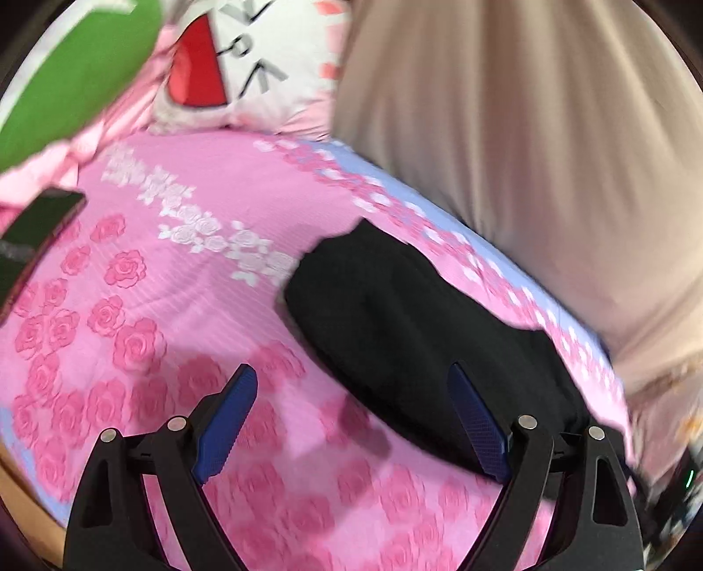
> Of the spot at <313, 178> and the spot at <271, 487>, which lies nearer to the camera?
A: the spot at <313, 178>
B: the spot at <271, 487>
B
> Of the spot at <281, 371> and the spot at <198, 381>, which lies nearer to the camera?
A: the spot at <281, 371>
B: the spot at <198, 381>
B
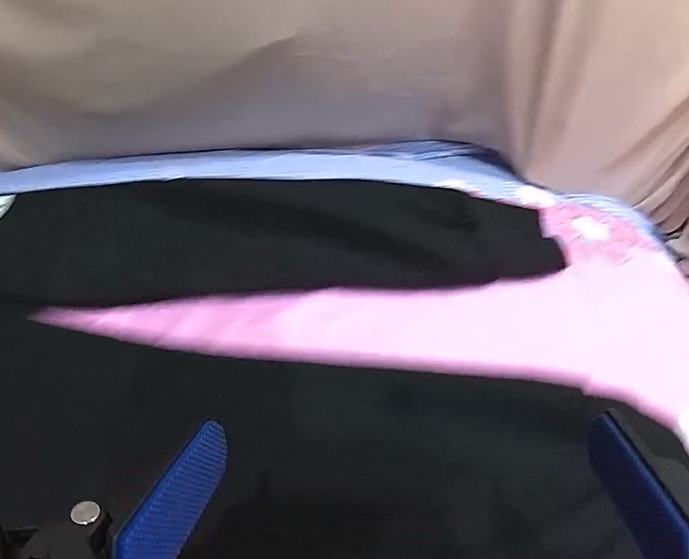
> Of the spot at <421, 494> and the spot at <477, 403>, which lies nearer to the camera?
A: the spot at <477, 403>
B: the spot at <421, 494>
B
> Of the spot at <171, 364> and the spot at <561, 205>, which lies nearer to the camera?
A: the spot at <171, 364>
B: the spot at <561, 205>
A
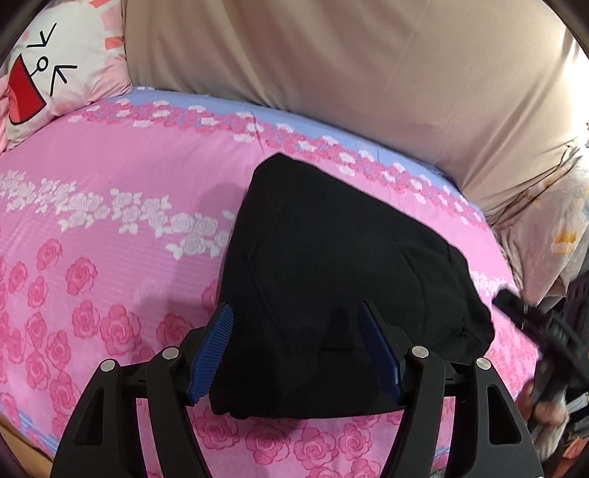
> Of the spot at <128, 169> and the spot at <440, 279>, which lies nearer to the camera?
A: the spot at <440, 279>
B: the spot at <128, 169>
A
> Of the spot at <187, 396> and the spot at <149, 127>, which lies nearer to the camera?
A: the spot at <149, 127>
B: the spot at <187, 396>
B
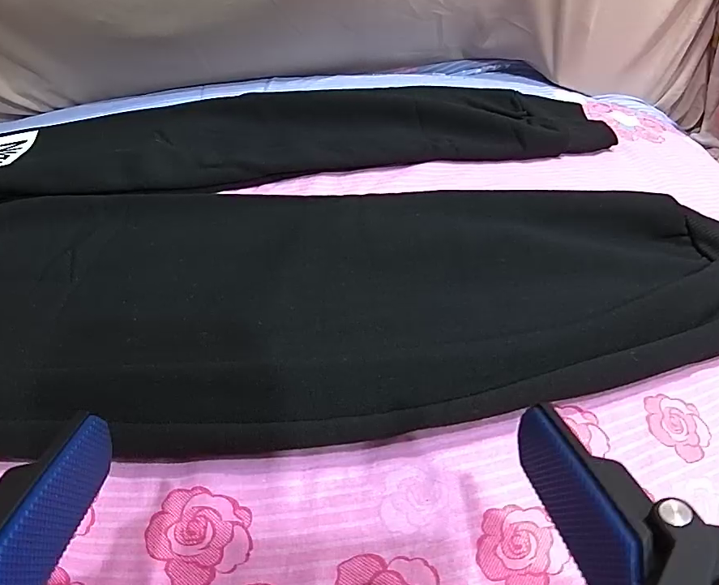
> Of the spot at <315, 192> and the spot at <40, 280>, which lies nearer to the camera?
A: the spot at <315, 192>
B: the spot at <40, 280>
B
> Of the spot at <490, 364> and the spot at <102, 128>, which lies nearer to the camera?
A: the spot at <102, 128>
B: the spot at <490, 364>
B
